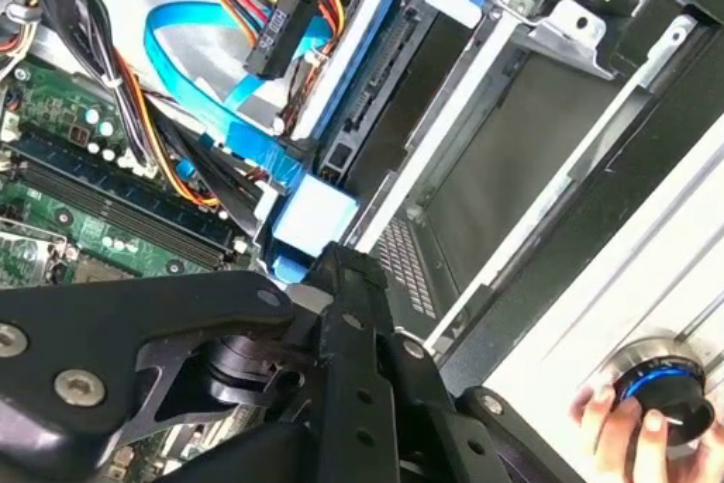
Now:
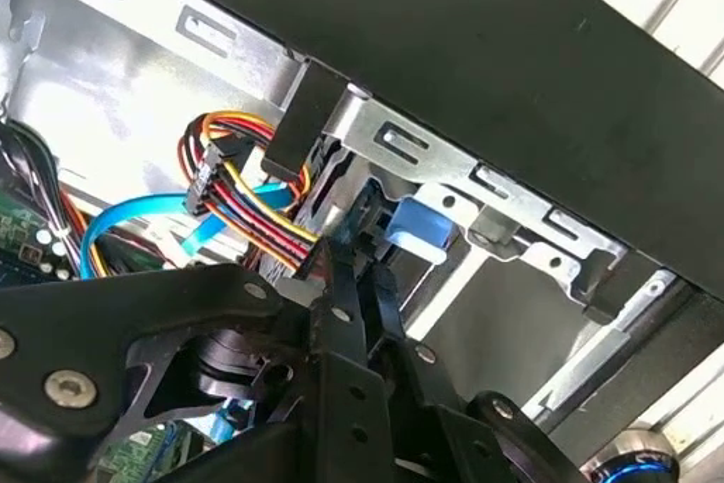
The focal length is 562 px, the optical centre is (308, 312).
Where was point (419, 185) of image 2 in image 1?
out of view
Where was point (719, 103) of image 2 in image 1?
out of view
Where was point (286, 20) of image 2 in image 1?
out of view
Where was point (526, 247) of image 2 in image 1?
[553, 4]
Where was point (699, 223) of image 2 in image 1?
out of view
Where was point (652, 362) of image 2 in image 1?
[675, 114]
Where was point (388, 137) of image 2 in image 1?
out of view
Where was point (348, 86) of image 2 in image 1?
out of view
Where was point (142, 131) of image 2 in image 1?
hidden
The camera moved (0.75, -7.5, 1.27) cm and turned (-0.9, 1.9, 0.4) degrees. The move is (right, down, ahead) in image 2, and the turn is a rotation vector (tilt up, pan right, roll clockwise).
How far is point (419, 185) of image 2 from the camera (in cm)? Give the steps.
Match in image 1: out of view, so can't triangulate
Estimated depth ≈ 14.2 cm
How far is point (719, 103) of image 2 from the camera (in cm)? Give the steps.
Match in image 1: out of view, so can't triangulate
Estimated depth ≈ 11.6 cm
